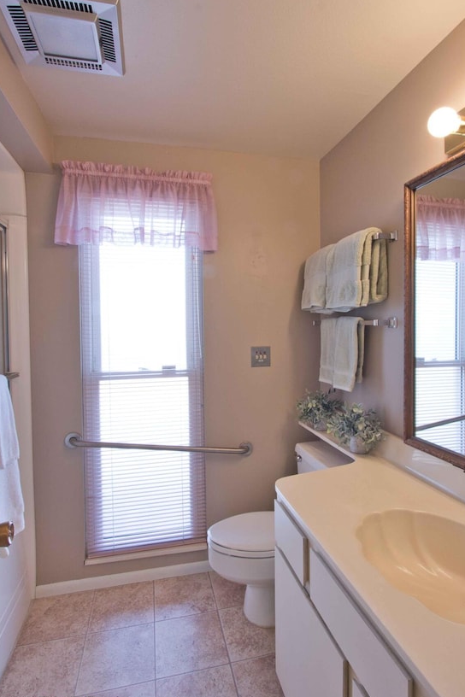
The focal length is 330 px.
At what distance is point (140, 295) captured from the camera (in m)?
1.78

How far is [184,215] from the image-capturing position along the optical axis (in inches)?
68.7

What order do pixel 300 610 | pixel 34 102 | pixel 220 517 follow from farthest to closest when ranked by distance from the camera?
pixel 220 517, pixel 34 102, pixel 300 610

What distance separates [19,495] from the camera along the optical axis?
1.39 m

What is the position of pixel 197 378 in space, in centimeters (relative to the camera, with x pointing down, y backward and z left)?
(17, -189, 20)

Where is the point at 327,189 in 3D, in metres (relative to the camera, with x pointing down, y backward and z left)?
(-0.93, -1.86, -0.55)

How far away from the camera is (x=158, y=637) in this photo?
156 cm

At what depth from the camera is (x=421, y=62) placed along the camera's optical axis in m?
1.18

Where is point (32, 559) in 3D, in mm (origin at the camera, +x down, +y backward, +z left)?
(1096, -1775, 1044)

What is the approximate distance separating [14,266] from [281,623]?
1.91 metres

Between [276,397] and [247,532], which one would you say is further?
[276,397]

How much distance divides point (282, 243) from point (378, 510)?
1450mm

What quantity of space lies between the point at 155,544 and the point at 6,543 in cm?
140

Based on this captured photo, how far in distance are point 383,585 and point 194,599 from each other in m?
1.40

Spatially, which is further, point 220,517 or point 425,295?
point 220,517

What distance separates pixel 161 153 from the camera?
175 cm

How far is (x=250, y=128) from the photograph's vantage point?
160 centimetres

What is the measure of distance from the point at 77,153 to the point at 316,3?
1.28 meters

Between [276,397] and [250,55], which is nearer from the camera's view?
[250,55]

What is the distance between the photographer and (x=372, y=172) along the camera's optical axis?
4.83ft

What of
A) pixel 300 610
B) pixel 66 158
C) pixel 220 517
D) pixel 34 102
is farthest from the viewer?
pixel 220 517

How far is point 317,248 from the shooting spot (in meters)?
1.98

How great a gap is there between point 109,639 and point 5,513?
788mm
